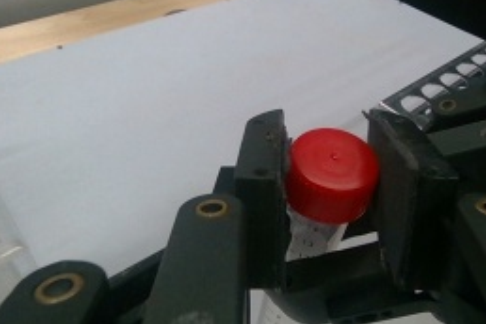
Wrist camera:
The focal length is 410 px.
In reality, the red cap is 2cm wide.
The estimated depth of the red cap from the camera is 9cm.
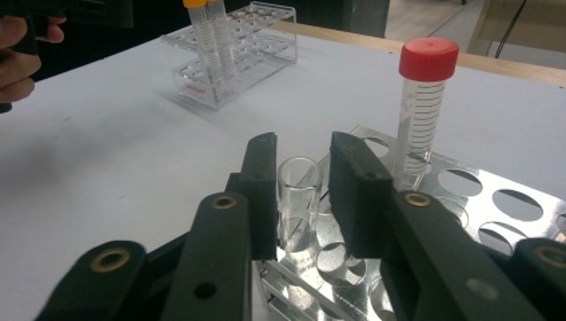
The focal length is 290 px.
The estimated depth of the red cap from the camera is 11cm.
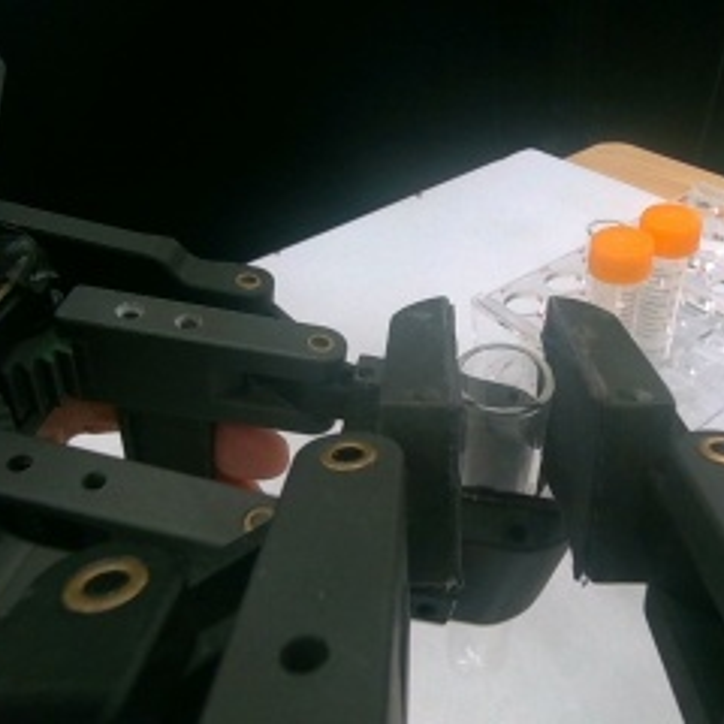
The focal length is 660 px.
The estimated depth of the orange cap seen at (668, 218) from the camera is 22cm.
